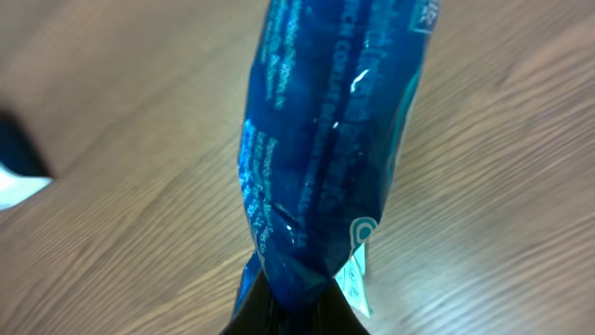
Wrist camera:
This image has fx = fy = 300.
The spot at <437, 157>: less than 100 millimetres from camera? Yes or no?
no
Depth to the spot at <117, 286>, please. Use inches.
around 16 inches
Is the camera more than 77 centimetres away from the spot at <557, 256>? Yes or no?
no
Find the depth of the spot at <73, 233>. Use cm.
around 40 centimetres
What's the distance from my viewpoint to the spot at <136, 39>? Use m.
around 0.36 metres
